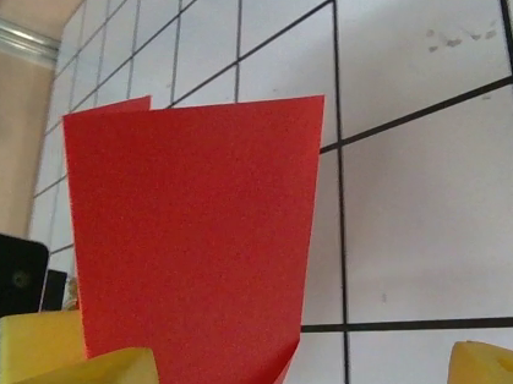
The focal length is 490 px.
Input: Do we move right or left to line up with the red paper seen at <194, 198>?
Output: left
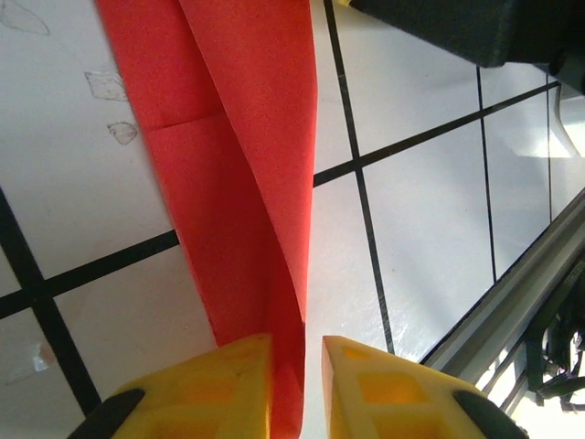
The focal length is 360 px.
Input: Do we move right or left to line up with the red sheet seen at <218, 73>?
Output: left
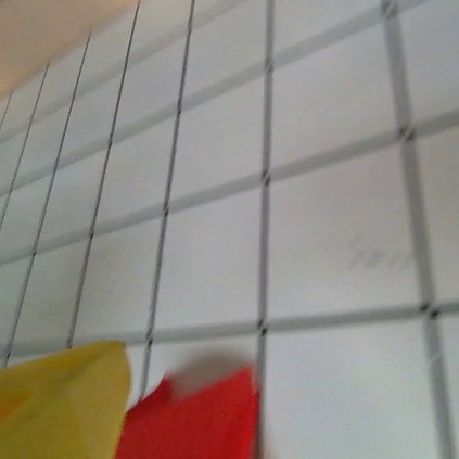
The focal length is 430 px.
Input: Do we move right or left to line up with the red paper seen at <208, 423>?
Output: left
